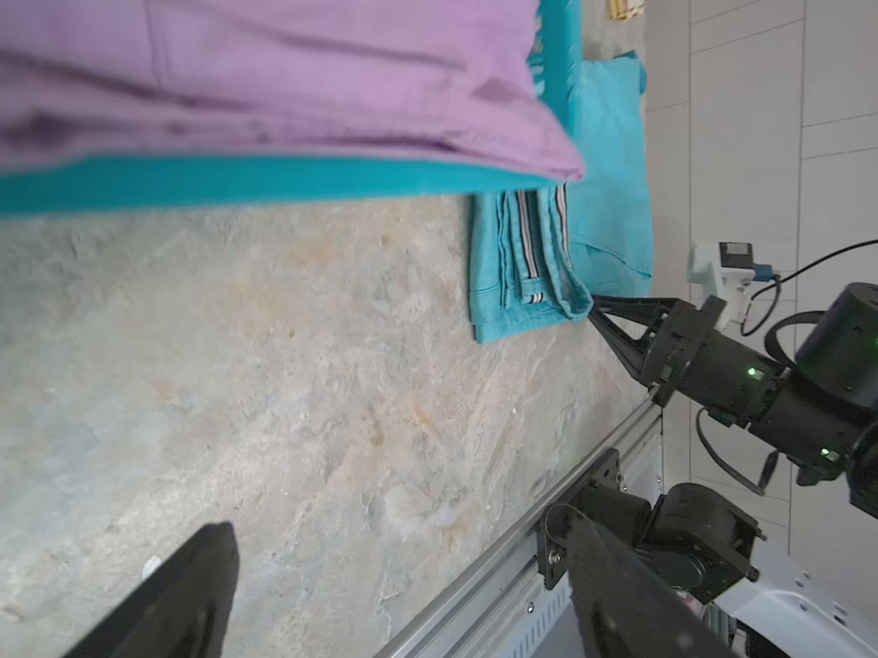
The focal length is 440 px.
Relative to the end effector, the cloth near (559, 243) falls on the right.
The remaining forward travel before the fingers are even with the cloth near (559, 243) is 0.300 meters.
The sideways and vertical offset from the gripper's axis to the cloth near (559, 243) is 0.131 meters to the right and 0.062 meters down.
